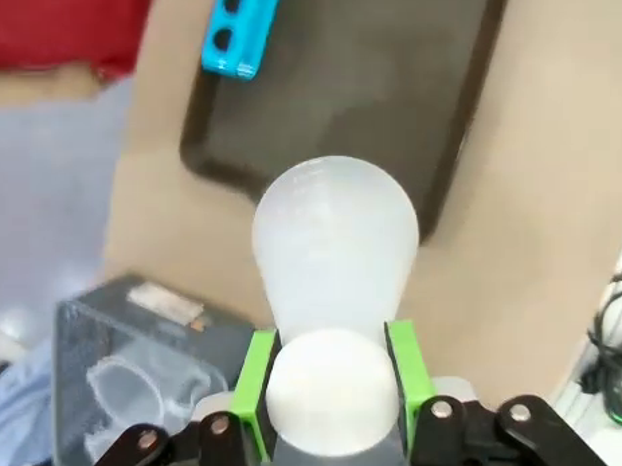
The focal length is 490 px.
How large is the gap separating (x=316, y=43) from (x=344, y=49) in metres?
0.030

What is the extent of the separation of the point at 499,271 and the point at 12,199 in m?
1.941

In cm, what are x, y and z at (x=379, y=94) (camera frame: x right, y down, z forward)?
(7.1, -14.1, 48.2)

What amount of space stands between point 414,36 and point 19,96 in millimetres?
519

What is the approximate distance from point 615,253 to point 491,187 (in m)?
0.167

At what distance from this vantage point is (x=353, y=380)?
119 mm

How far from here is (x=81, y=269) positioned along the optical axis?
1767mm

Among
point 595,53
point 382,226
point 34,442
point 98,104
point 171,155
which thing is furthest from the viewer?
point 98,104

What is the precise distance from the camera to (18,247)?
6.020 feet

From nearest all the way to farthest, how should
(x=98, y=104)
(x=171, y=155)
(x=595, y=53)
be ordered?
1. (x=595, y=53)
2. (x=171, y=155)
3. (x=98, y=104)

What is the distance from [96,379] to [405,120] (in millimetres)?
451

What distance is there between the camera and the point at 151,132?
0.553 meters

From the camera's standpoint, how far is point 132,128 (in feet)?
1.829

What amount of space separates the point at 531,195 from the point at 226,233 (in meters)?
0.344

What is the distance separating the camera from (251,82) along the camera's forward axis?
509 mm

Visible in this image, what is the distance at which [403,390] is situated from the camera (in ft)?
0.371

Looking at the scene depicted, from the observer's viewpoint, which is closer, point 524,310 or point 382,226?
point 382,226

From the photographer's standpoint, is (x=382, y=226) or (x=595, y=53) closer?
(x=382, y=226)

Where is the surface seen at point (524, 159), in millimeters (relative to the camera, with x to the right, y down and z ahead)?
(221, -75, 469)

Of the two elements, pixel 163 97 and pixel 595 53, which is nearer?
pixel 595 53

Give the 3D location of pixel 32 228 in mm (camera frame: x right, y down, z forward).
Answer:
(-1142, -12, 1786)

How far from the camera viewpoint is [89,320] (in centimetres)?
56.6

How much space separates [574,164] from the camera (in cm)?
45.7
